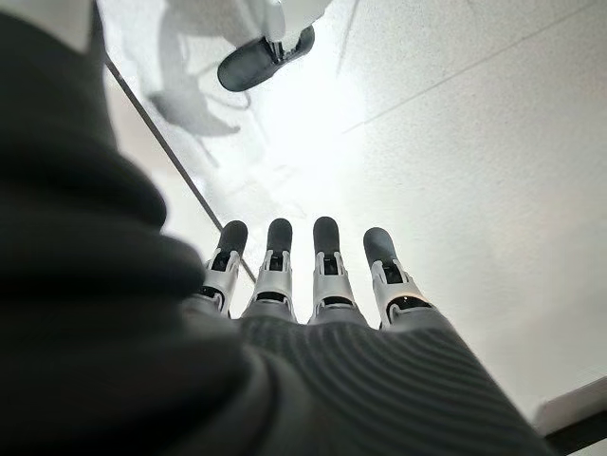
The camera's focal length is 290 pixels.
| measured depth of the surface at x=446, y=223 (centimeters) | 65 |
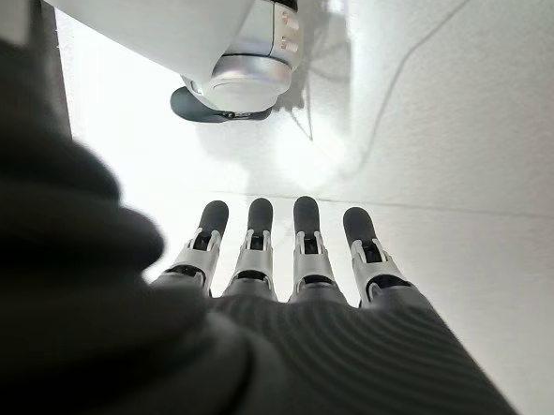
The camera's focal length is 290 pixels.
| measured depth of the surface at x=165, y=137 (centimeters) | 58 |
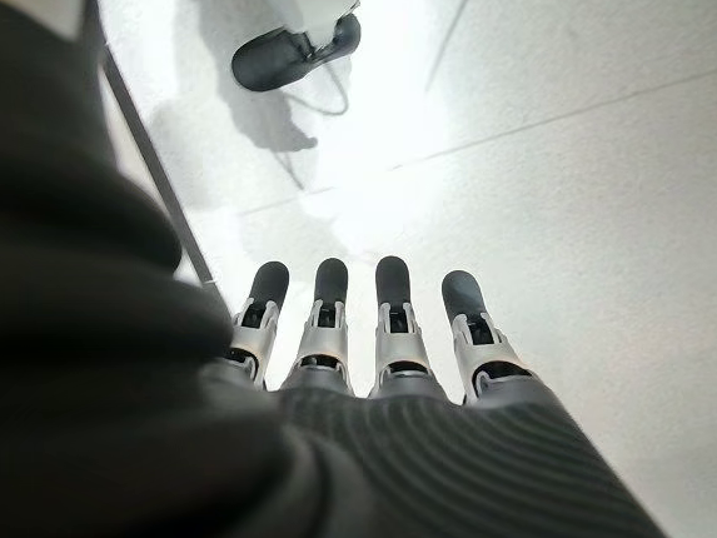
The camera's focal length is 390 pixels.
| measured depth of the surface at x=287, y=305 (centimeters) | 63 |
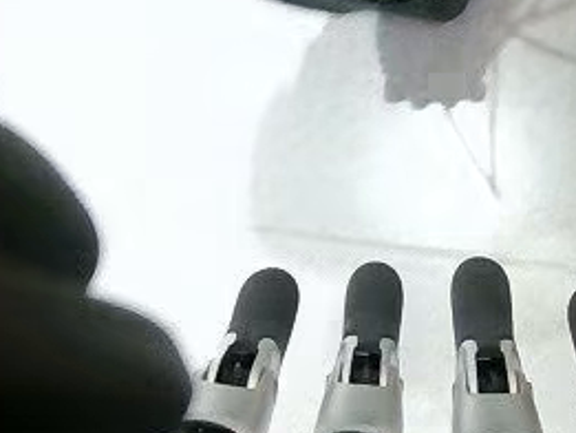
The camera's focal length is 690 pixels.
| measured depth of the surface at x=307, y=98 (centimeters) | 56 |
